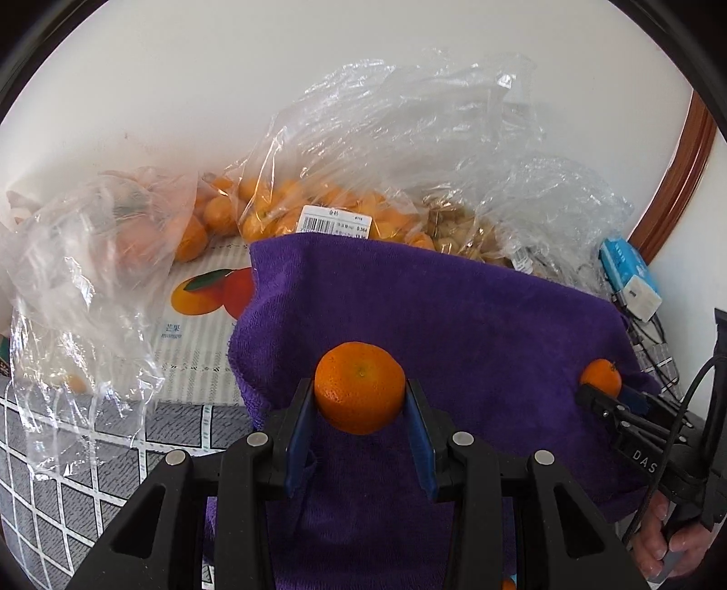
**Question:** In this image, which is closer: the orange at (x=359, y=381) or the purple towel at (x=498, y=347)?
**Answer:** orange

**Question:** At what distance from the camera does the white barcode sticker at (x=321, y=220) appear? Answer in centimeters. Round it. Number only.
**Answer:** 20

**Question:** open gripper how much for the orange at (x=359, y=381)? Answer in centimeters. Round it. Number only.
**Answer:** 4

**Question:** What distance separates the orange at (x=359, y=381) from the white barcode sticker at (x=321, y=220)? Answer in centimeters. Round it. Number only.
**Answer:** 14

